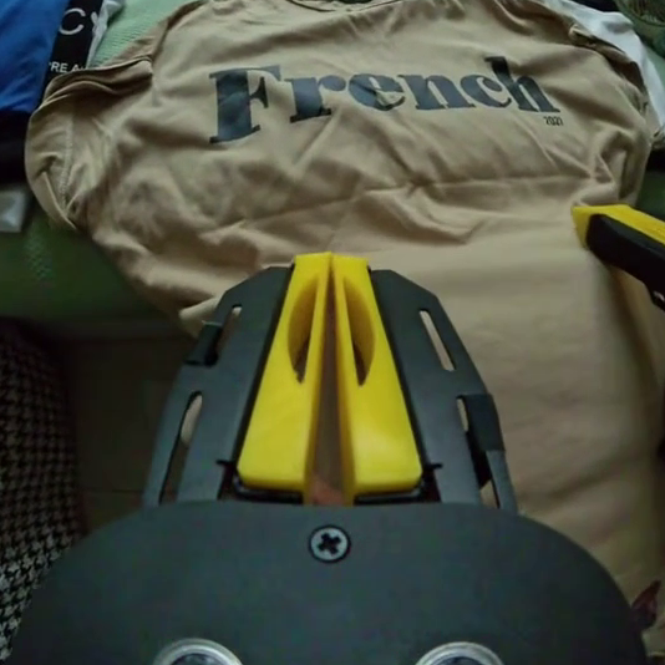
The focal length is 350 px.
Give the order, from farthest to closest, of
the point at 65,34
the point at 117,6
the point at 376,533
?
the point at 117,6 → the point at 65,34 → the point at 376,533

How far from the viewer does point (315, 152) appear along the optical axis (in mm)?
273

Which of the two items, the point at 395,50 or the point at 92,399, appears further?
the point at 92,399

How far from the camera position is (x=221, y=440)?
0.07 metres

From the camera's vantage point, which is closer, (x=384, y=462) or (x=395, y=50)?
(x=384, y=462)

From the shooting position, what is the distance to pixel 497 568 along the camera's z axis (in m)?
0.05

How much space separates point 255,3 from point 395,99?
0.835ft

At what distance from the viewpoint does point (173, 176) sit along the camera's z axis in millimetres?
267

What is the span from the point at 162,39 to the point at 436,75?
32.6 centimetres

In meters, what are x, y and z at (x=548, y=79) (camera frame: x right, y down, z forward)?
(0.270, -0.300, 0.303)

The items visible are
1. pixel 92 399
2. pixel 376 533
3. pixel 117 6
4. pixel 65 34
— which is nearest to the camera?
pixel 376 533

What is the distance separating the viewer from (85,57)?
0.25 meters

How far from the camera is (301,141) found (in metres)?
0.28

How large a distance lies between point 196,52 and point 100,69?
0.11 metres

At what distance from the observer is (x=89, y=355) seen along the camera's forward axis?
0.67 metres

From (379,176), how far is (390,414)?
24.8cm

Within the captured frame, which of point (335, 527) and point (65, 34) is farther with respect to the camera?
point (65, 34)

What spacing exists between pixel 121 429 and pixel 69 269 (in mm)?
506

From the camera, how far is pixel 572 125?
0.955ft

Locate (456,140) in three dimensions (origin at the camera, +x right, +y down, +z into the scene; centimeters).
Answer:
(11.7, -17.6, 27.9)

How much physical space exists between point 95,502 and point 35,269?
0.60 metres

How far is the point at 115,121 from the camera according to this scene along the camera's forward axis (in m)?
0.27

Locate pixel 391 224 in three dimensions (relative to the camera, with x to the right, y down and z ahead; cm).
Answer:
(4.9, -8.9, 27.7)
